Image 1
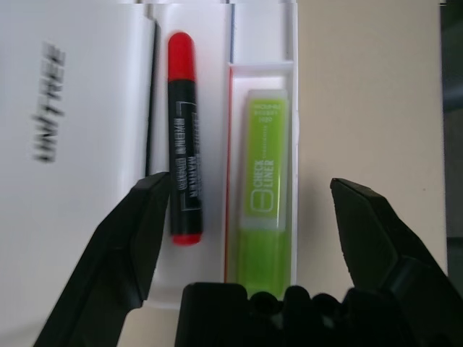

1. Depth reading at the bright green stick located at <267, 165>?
~153 millimetres
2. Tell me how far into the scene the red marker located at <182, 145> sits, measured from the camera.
~157 millimetres
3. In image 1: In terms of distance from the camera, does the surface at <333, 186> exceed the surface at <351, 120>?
No
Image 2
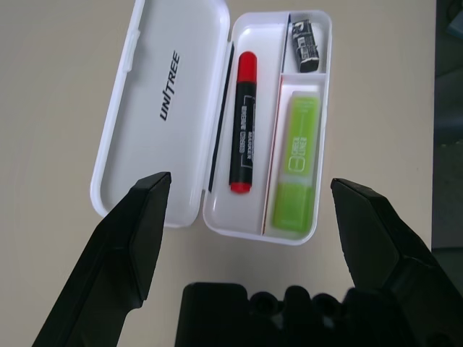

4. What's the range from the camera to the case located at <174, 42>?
~211 millimetres
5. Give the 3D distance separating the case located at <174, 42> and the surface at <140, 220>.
~167 millimetres
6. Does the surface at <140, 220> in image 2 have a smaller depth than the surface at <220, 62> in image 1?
Yes
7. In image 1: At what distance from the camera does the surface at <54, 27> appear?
~129 millimetres
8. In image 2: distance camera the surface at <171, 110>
~209 millimetres
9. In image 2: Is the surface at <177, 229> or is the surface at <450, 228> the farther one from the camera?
The surface at <450, 228>
